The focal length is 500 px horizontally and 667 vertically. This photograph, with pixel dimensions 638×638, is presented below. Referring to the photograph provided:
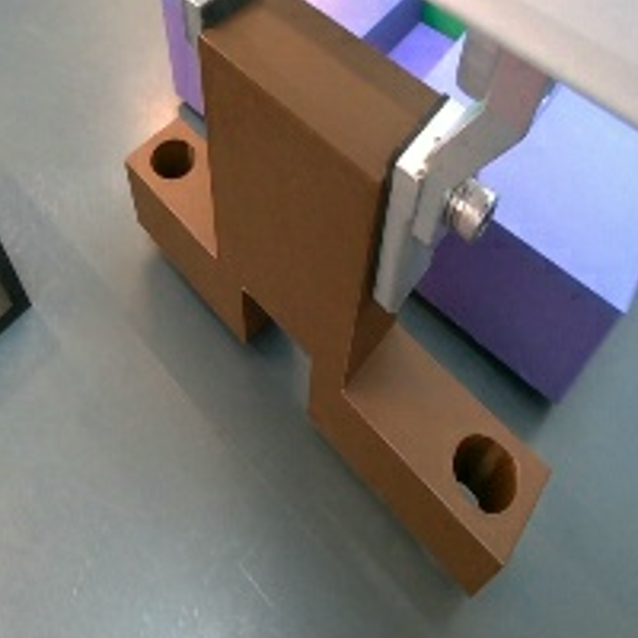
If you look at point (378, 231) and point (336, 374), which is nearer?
point (378, 231)

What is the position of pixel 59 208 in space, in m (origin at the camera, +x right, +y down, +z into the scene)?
(-0.131, -0.042, 0.239)

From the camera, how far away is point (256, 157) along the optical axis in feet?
0.434

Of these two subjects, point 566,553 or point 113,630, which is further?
point 566,553

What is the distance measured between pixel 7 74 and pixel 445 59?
0.253 metres

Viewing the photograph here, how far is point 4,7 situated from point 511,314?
345 millimetres

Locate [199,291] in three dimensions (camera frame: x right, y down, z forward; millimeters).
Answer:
(-51, -9, 209)

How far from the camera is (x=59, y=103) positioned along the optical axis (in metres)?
0.274

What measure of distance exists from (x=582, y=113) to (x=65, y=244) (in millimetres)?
233

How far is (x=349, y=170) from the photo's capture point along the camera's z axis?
0.359 ft

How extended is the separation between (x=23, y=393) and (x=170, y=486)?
0.231ft

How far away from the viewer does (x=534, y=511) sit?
191mm

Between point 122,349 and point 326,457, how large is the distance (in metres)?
0.093

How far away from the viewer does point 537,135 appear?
0.658 feet

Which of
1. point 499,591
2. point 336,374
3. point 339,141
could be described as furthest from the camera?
point 499,591

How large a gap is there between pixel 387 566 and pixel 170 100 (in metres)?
0.219

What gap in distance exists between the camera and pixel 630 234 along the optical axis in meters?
0.180

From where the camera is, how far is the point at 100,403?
7.73 inches

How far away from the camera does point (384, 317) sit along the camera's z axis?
0.160 metres

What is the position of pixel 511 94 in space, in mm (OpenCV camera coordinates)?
(35, -31, 92)

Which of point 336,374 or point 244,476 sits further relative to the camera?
point 244,476

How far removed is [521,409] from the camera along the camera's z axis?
0.210m

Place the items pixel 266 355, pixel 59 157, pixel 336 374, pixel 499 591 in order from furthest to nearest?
pixel 59 157, pixel 266 355, pixel 499 591, pixel 336 374
